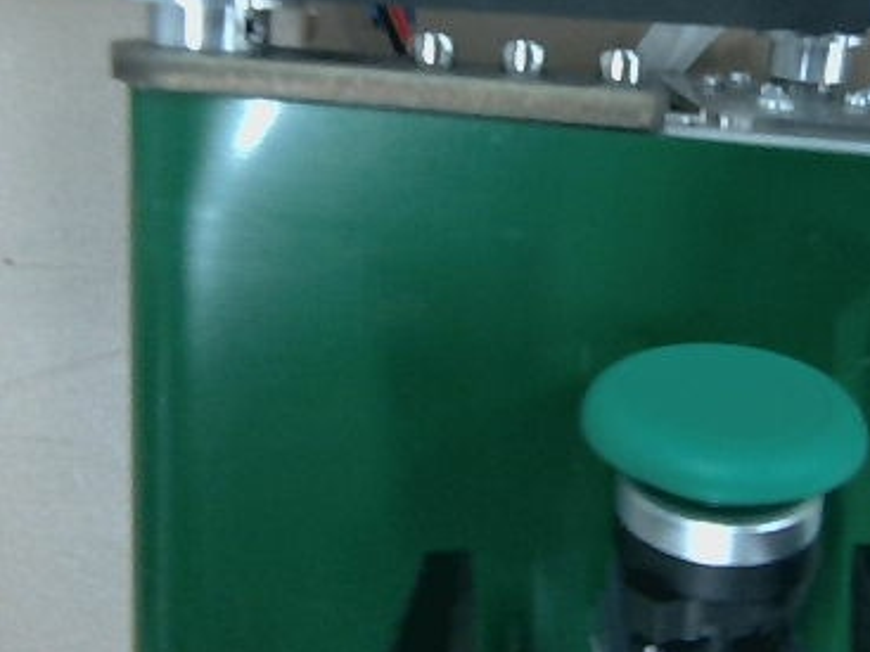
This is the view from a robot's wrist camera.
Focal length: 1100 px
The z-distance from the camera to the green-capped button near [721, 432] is 14.9 centimetres.
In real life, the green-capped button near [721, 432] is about 4.0 centimetres long.
